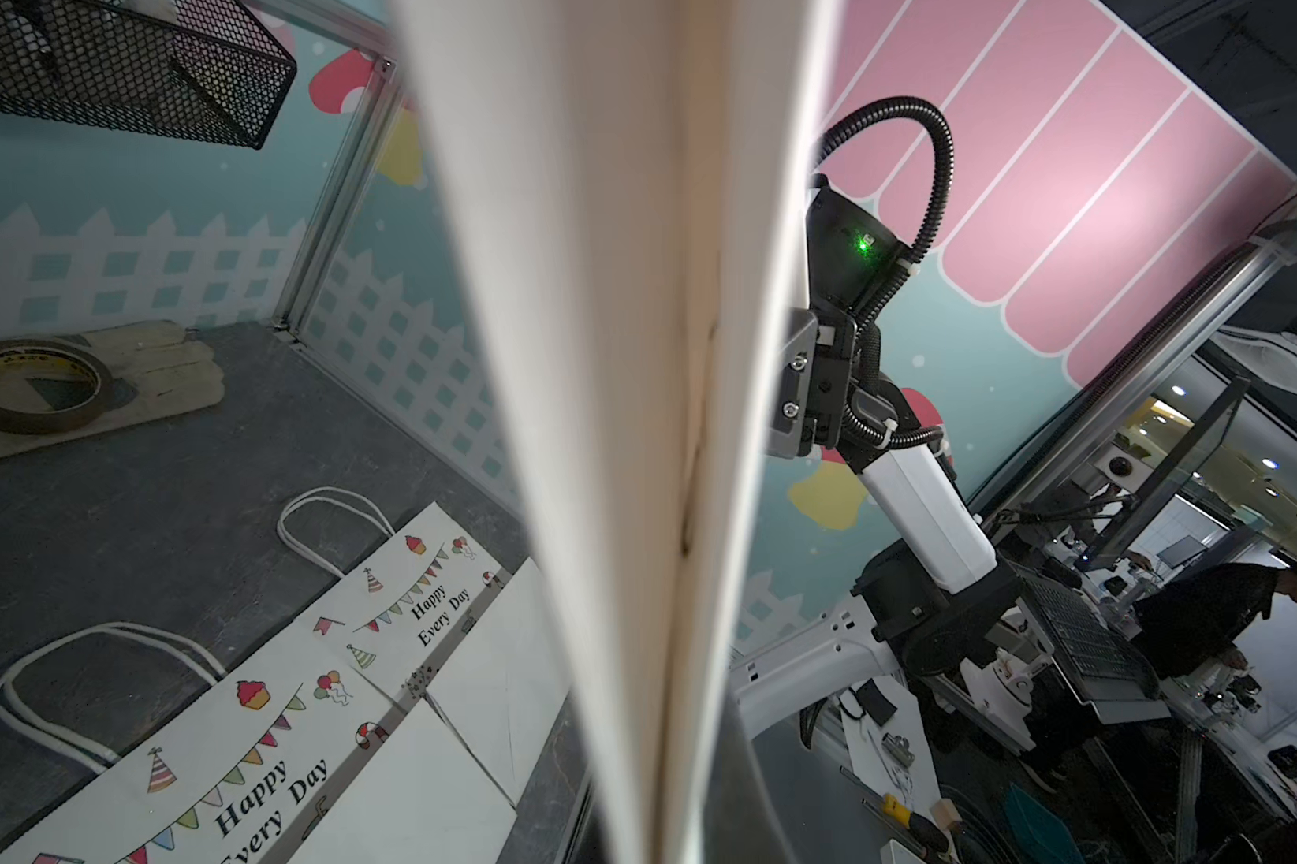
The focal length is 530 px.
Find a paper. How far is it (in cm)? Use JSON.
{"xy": [497, 688], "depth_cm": 55.4}
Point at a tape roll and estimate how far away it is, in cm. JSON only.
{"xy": [61, 392], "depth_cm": 52.7}
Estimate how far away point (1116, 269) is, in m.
0.646
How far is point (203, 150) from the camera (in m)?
0.596
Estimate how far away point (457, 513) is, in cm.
73.5
